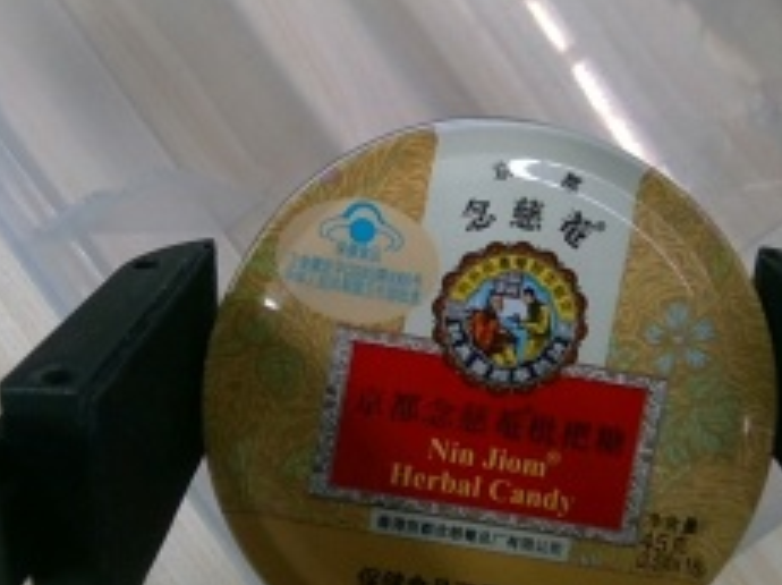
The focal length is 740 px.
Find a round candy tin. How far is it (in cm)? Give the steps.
Position in the image: (491, 396)
Edge pixels: (209, 374), (773, 383)
Span in the image = sqrt((773 - 209)**2 + (383 - 374)**2) = 564 px
Physical span ~ 6.3 cm
Distance from the camera = focal length * physical span / span in the image = 740 * 6.3 / 564 = 8.3 cm
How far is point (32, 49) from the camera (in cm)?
21.0
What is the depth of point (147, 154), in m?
0.211
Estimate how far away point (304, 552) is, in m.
0.082
